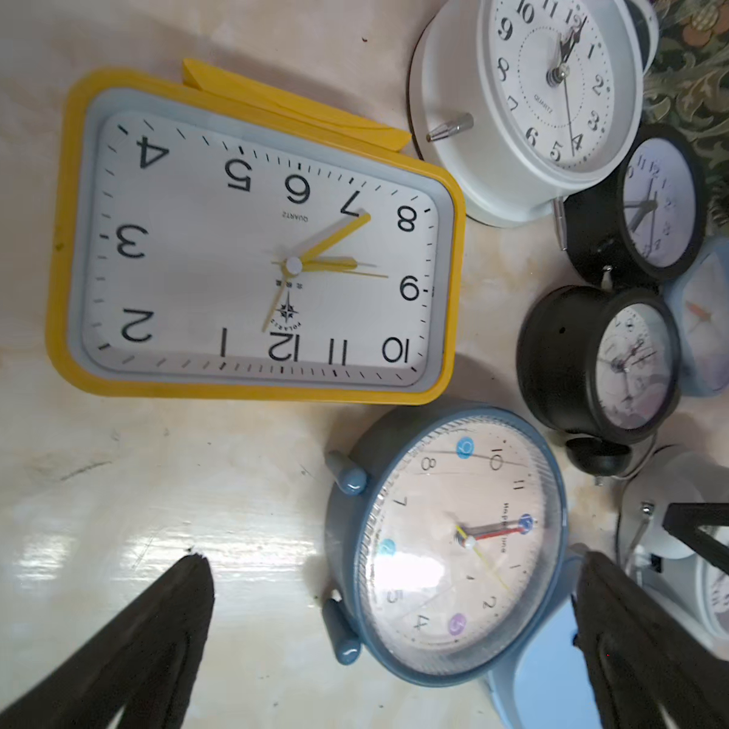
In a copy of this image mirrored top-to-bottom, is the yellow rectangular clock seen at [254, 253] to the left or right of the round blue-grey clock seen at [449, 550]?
Left.
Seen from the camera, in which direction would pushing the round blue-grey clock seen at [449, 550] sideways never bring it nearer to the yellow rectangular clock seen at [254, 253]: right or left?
Right.
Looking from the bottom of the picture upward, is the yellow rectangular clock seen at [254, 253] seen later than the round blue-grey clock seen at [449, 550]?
Yes.
